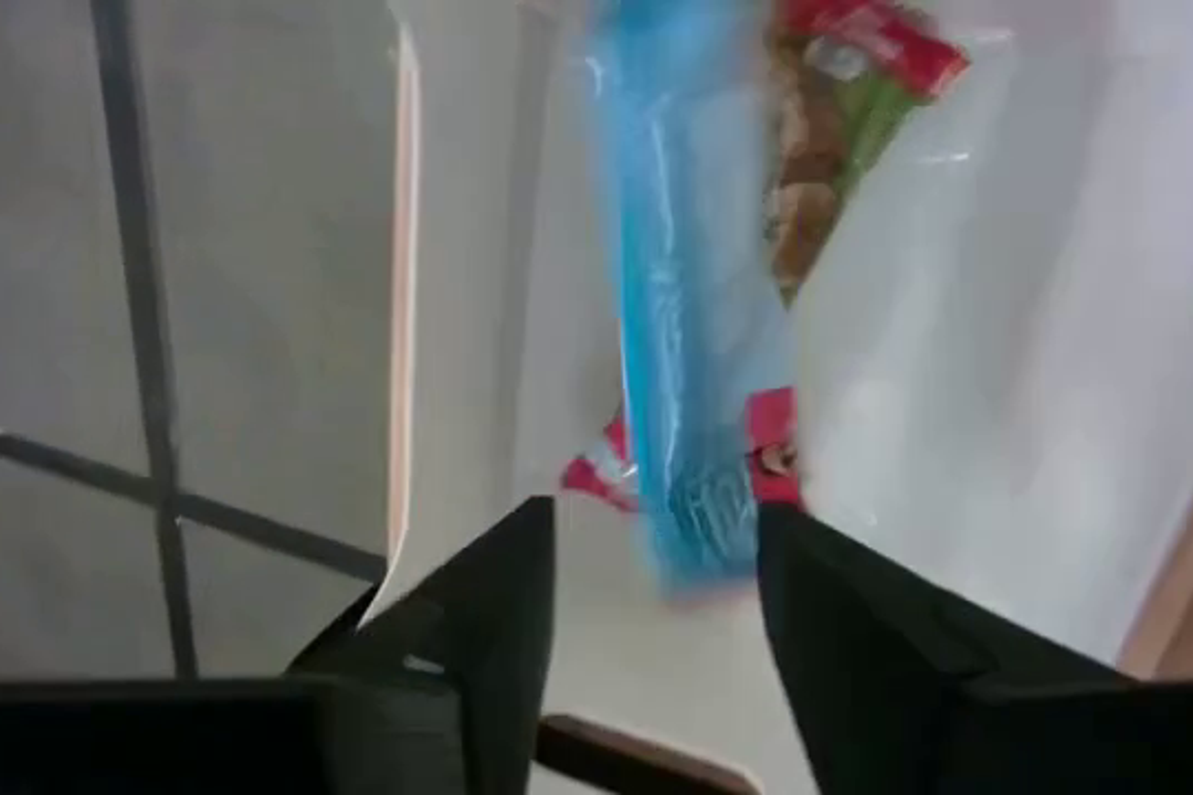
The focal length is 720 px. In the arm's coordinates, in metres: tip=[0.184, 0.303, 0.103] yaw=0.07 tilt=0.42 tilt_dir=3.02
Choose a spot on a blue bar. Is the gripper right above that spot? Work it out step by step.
Blue bar: pixel (670, 332)
Going straight down, the gripper lands at: (721, 450)
Offset right in the picture ≈ -0.010 m
Offset up in the picture ≈ 0.025 m
Picture right, in the arm's axes = (cos(yaw), sin(yaw)) = (cos(0.07), sin(0.07)) = (0.998, 0.070)
Picture up, in the arm's axes = (-sin(yaw), cos(yaw)) = (-0.070, 0.998)
Move = offset right × picture right + offset up × picture up = -0.010 × (0.998, 0.070) + 0.025 × (-0.070, 0.998) = (-0.012, 0.024) m
Target = tip + move = (0.184, 0.303) + (-0.012, 0.024) = (0.172, 0.327) m
Distance to move = √((-0.012)² + 0.024²) = 0.027 m
Lined up (within 0.02 m)? 0.027 ≥ 0.02, so no
